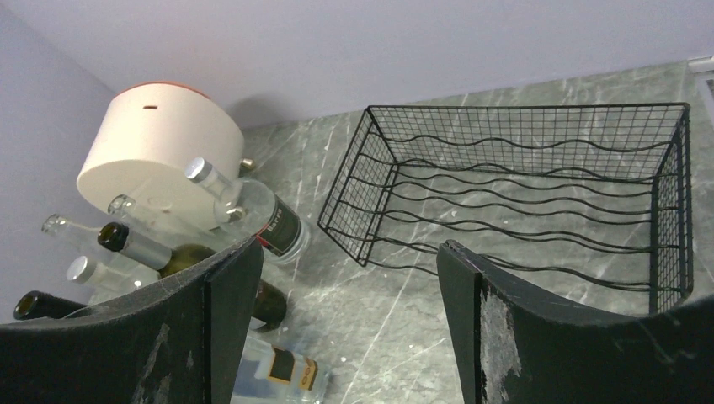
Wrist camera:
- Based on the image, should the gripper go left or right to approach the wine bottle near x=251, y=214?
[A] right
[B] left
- B
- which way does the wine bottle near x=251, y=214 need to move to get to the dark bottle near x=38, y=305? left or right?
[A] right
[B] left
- B
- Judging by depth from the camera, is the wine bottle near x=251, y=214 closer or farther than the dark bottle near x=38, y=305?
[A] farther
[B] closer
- A
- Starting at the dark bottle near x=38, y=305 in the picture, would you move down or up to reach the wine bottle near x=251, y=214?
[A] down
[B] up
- B
